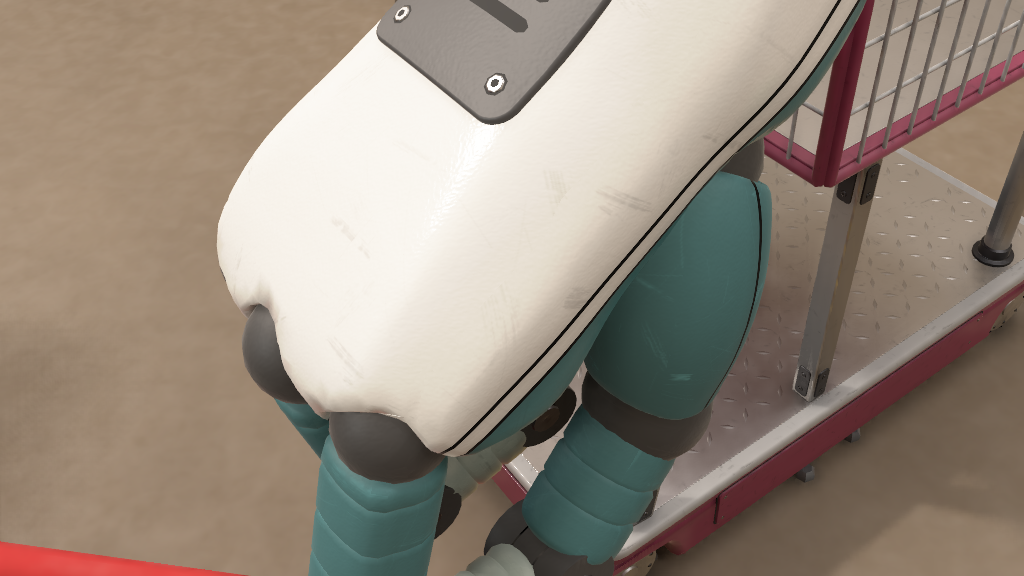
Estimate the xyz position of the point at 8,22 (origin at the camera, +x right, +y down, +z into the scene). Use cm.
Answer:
(-115.6, -60.9, 224.7)

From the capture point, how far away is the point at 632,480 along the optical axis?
164 mm

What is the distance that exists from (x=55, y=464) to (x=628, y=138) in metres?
1.39

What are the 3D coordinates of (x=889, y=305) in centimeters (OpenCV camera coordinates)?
(47.8, 2.2, 124.0)

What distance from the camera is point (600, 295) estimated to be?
0.13 metres

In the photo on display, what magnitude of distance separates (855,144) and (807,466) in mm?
502

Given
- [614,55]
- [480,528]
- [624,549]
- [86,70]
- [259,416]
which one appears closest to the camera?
[614,55]

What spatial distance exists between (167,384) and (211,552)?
306 mm

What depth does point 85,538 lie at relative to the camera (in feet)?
4.09

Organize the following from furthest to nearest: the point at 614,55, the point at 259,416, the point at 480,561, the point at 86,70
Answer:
the point at 86,70 → the point at 259,416 → the point at 480,561 → the point at 614,55

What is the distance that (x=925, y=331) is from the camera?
3.958 ft

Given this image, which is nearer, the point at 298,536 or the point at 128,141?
the point at 298,536

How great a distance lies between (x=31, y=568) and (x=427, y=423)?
654 mm

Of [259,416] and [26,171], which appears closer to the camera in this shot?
[259,416]

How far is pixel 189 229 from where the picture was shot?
1673 millimetres

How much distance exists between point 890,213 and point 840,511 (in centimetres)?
42.9

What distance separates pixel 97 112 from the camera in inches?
76.90

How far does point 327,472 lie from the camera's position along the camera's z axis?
138 mm

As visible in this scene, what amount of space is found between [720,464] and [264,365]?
1.00 m

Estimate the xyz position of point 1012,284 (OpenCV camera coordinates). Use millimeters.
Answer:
(644, -4, 1259)

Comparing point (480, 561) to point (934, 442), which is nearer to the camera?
point (480, 561)

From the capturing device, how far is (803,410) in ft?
3.72

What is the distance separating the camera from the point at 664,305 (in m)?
0.14
